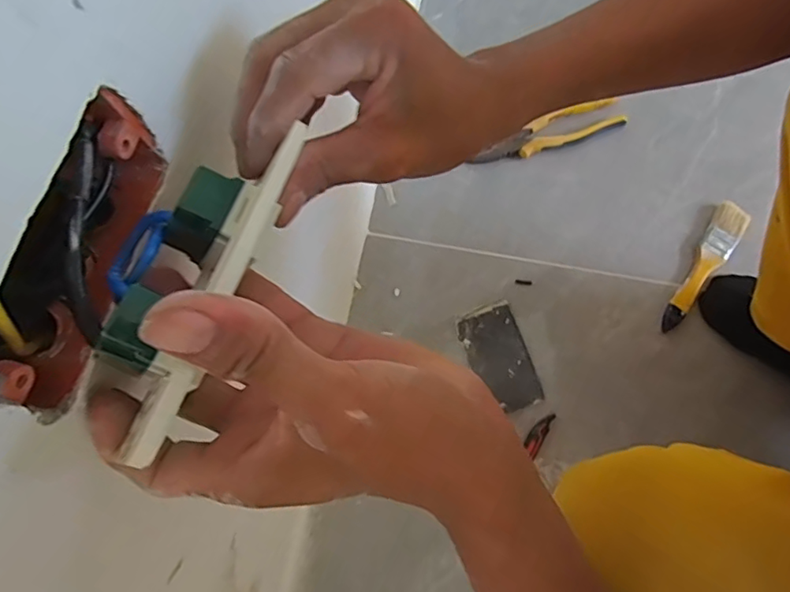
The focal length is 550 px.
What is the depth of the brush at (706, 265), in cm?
66.9
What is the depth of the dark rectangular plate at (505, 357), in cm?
64.2
